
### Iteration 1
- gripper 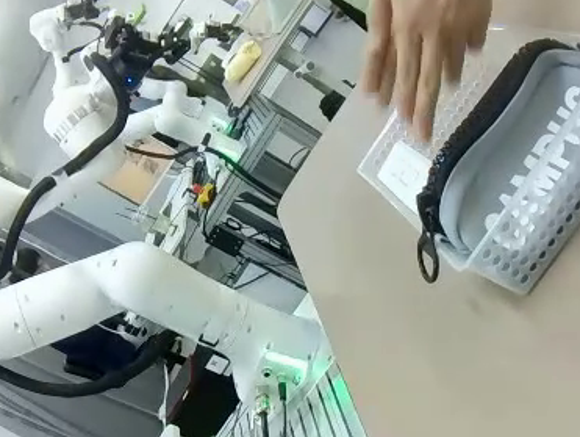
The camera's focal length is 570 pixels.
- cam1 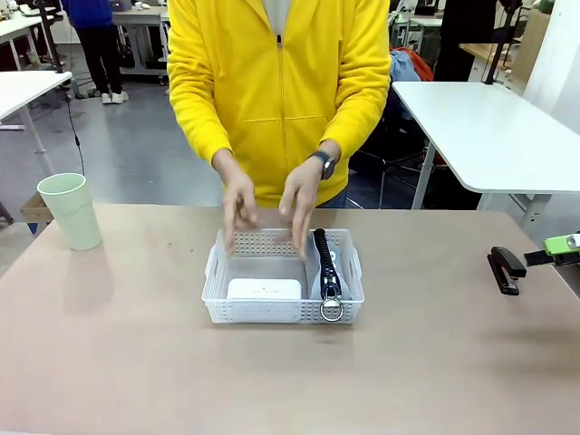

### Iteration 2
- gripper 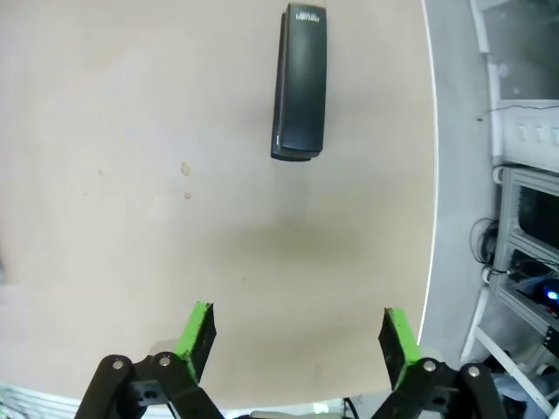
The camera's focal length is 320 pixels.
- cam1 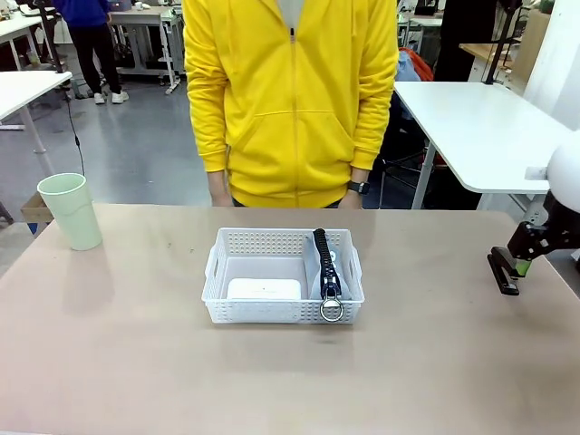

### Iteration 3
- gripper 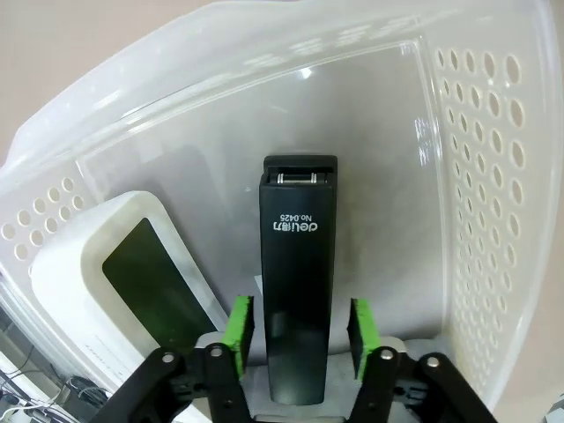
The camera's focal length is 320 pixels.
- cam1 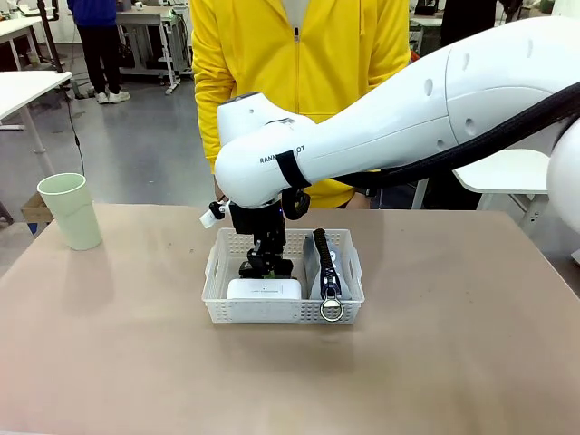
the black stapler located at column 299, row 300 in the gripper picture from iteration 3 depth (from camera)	12.3 centimeters
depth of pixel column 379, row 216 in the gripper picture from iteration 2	26.4 centimeters
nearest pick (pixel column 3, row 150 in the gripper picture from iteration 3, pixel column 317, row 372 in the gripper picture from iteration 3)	pixel column 317, row 372 in the gripper picture from iteration 3
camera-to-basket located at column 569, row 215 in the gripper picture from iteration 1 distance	41.4 centimeters
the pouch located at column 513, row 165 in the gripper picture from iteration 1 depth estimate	41.9 centimeters
